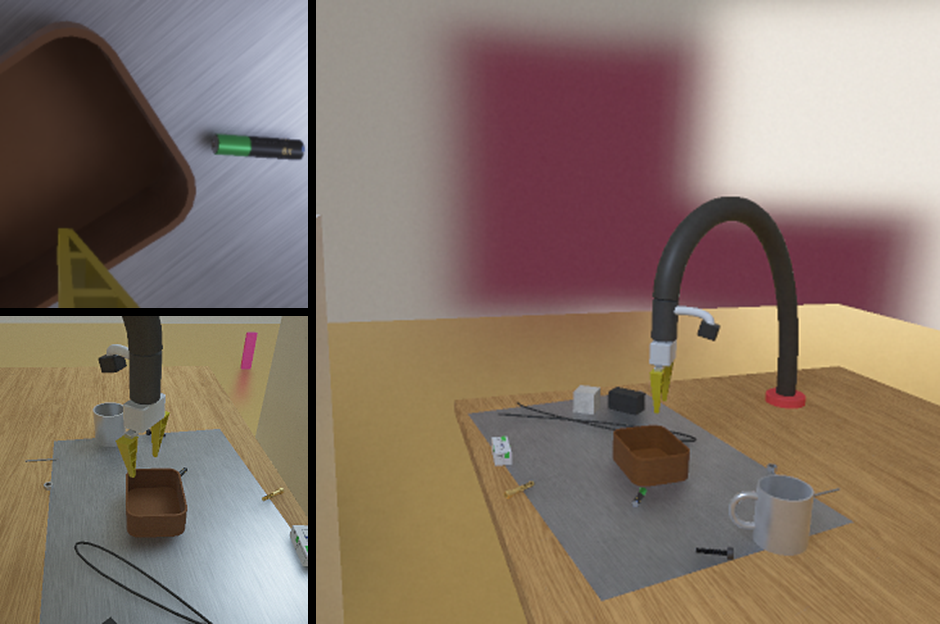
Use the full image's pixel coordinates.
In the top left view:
[INFO] depth to the tray located at x=19, y=181: 23.9cm
[INFO] d(the battery located at x=258, y=147, the spot at x=157, y=169): 5.0cm
[INFO] sensor-to-battery located at x=258, y=147 distance: 25.3cm
[INFO] camera-to-spot at x=203, y=288 distance: 28.5cm
[INFO] the spot at x=8, y=218 depth: 24.4cm
